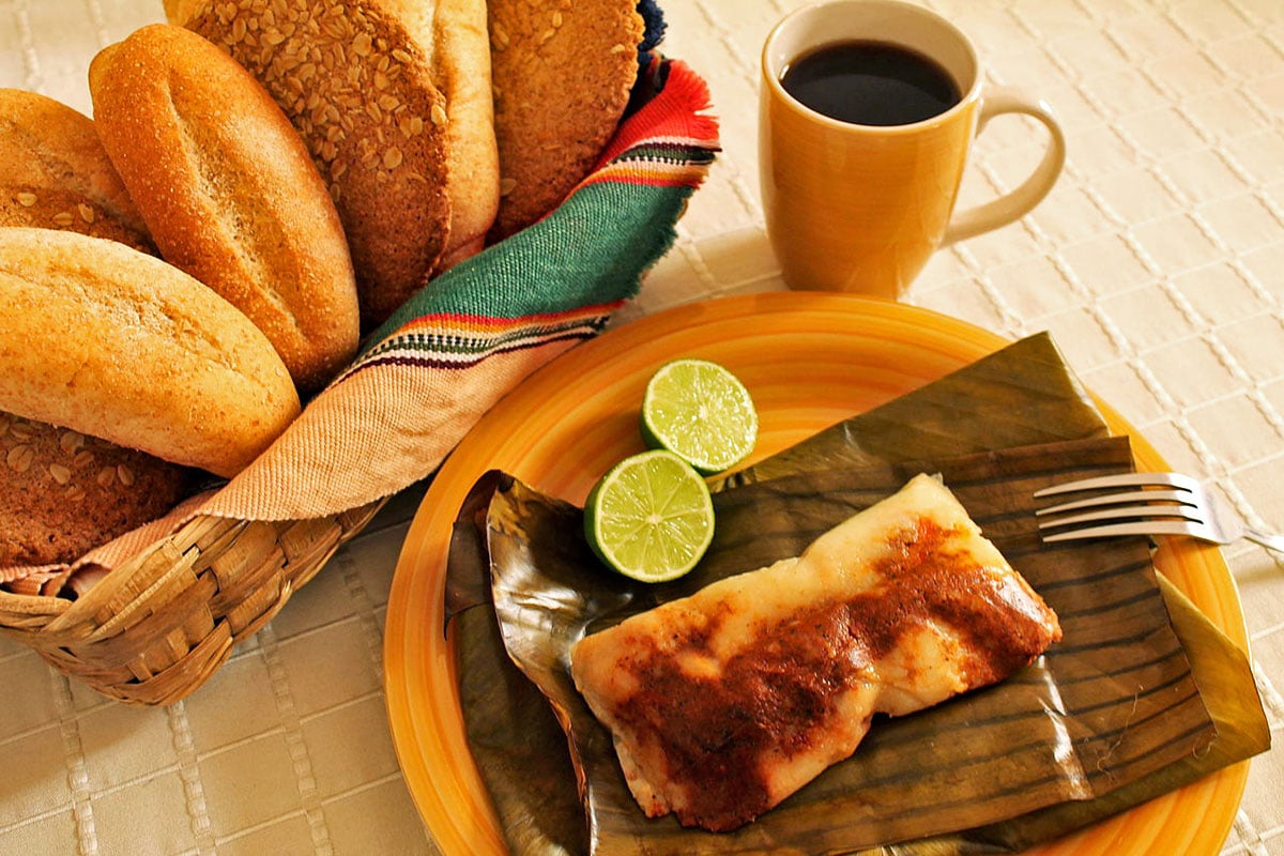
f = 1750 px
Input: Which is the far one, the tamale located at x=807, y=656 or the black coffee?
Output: the black coffee
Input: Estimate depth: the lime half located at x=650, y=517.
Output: 0.618 m
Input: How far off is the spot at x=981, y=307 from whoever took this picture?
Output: 0.726 m
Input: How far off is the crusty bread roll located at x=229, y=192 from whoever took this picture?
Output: 0.621 m
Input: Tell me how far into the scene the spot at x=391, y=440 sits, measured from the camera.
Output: 0.613 m
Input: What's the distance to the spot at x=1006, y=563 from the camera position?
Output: 0.604 m
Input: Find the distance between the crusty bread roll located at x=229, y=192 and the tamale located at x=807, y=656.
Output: 0.261 m
